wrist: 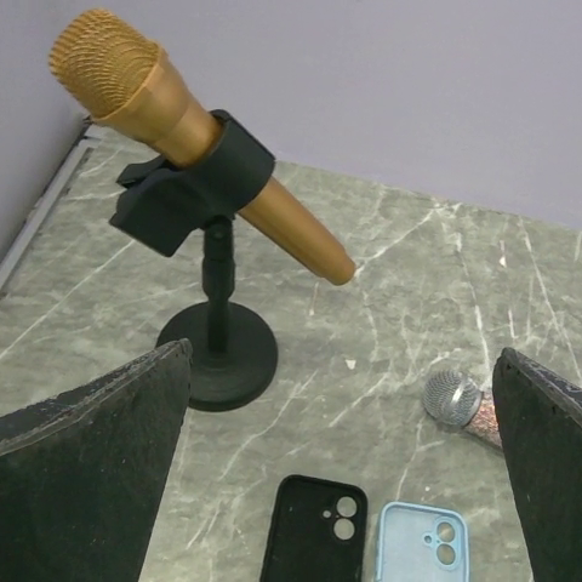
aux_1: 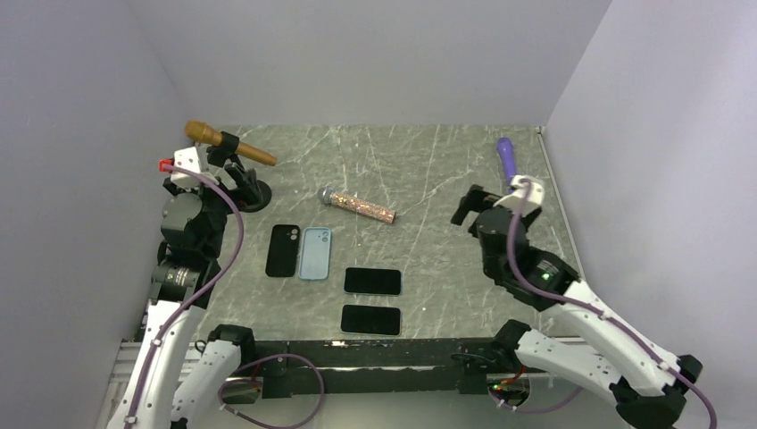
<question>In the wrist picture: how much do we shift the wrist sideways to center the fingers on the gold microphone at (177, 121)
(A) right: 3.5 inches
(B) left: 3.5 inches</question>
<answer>(B) left: 3.5 inches</answer>
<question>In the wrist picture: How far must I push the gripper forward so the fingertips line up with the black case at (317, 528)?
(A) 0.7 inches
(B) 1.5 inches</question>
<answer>(B) 1.5 inches</answer>
